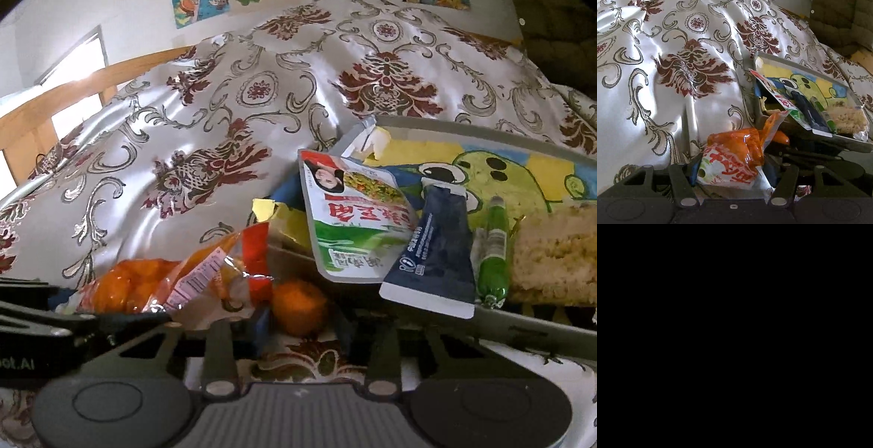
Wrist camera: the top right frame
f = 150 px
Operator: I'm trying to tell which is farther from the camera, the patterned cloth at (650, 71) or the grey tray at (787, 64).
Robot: The grey tray.
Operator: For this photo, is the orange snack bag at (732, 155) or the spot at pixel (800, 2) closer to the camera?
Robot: The orange snack bag at (732, 155).
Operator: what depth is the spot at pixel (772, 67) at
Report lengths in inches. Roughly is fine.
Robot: About 16 inches.
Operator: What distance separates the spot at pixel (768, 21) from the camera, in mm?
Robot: About 468 millimeters.
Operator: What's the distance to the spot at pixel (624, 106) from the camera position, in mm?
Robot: About 130 millimeters.
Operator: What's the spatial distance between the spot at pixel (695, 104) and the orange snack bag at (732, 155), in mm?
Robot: About 90 millimeters.
